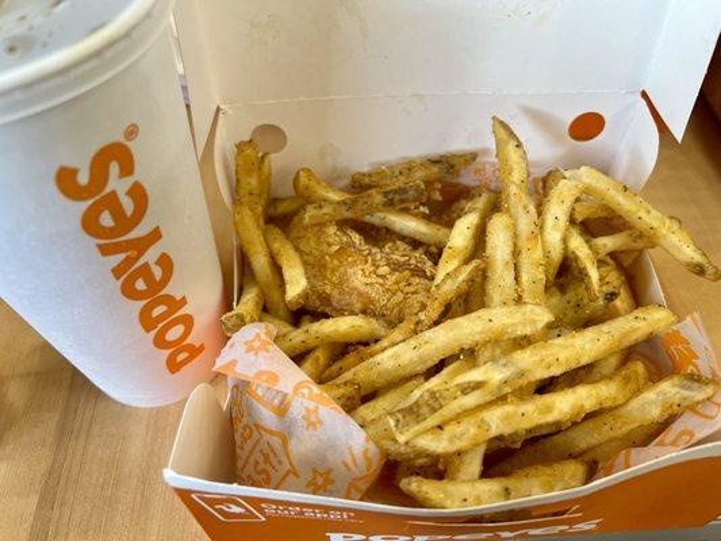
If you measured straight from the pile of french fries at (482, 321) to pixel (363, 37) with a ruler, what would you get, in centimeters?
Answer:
Just about 13.3 cm.
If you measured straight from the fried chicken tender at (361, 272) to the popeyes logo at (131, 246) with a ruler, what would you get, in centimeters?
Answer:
Just about 10.0 cm.
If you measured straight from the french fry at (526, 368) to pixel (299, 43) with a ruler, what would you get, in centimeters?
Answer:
Just about 16.3 cm.
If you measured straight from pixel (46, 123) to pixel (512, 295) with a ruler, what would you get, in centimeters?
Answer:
Just about 16.4 cm.
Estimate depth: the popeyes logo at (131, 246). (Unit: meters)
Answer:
0.311 m from the camera.
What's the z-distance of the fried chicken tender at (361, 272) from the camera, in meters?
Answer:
0.379 m from the camera.
